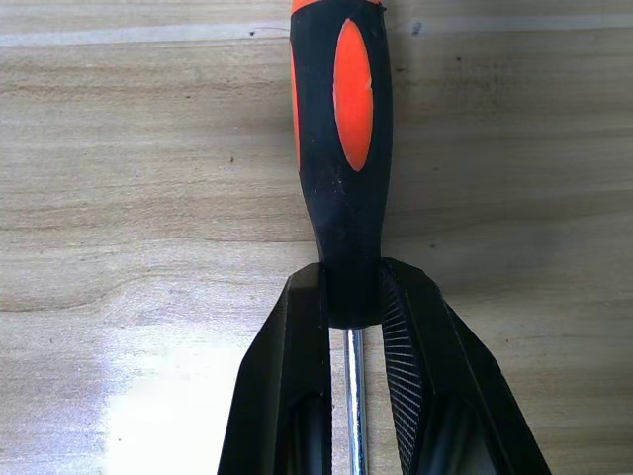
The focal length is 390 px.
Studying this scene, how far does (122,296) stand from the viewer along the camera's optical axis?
4.78 inches

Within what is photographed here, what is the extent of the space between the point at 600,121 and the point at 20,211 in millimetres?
182

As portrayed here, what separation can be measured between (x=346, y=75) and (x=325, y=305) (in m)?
0.051

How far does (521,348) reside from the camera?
0.126m

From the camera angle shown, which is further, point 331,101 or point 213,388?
point 213,388

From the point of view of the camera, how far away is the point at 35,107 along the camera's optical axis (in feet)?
0.379

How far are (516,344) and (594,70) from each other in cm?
8.9

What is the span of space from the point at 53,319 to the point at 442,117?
136 millimetres

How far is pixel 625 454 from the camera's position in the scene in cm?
12.9

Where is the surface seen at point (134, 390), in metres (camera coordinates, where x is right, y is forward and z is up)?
(-0.058, 0.123, -0.048)

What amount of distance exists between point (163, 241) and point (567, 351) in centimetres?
13.4

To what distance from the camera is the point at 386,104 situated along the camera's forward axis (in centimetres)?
9.1

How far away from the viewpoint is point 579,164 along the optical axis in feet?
0.397

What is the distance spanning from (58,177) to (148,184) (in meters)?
0.027

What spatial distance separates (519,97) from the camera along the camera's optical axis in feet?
0.390

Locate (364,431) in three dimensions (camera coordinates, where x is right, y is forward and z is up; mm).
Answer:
(15, 117, -58)

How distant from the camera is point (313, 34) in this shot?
87 millimetres

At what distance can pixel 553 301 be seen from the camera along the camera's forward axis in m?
0.125

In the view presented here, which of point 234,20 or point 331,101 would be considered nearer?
point 331,101

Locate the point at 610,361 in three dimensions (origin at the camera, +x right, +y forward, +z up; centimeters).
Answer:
(9.8, 12.7, -4.0)
